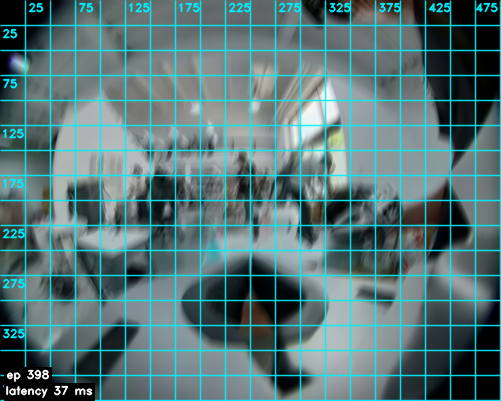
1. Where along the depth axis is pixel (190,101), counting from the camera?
5.24 m
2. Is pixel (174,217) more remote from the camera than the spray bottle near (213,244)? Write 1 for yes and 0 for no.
1
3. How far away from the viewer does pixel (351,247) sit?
1.41 m
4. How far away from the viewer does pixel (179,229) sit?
2.32 m
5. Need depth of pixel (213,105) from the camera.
5.77 m
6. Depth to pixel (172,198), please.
1.69 m
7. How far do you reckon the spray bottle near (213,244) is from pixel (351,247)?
1.99 m
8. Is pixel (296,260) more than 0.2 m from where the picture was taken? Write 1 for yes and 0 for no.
1
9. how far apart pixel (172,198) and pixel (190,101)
7.11 m
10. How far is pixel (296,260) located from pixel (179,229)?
2.55 m
